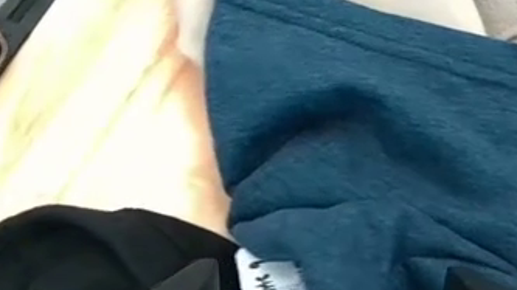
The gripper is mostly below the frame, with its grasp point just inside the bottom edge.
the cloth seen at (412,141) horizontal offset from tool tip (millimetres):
right by 33
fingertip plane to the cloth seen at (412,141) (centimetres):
7.5
